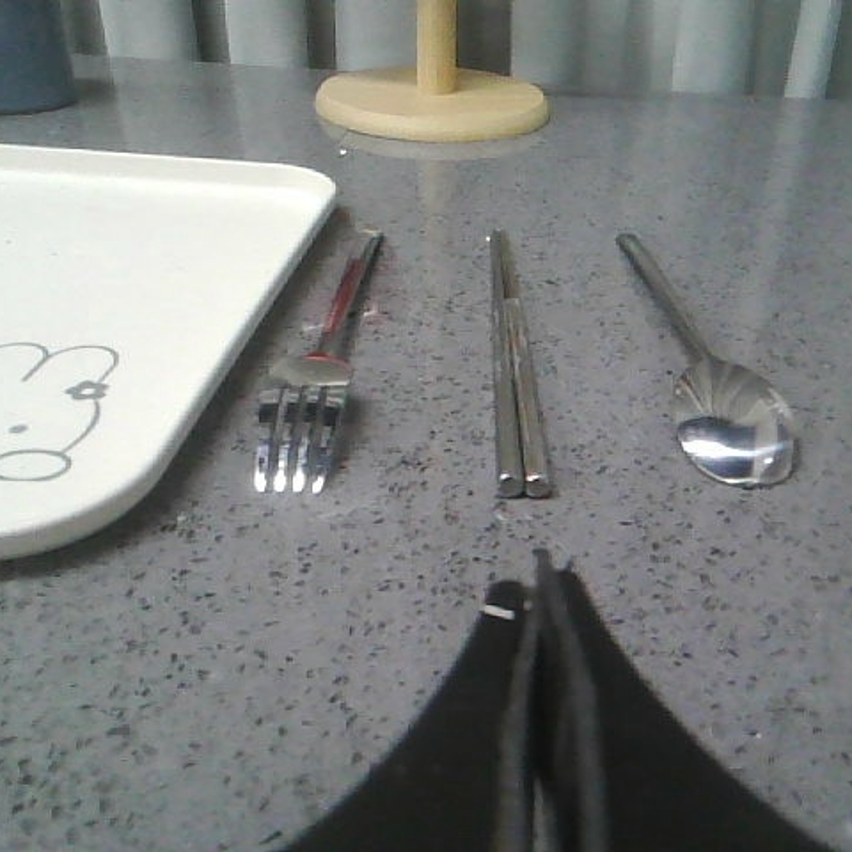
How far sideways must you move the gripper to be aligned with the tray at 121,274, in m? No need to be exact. 0.16 m left, roughly.
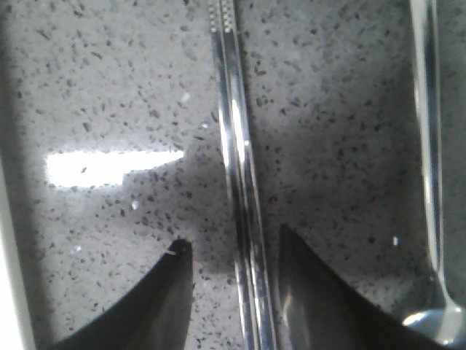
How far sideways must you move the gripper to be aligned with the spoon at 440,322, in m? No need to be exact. 0.08 m right, roughly.
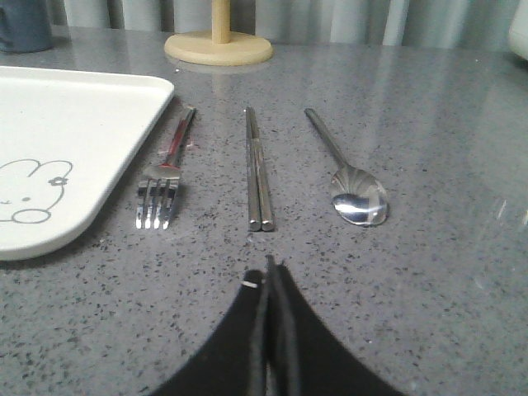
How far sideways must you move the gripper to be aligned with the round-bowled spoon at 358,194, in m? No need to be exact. 0.06 m right, roughly.
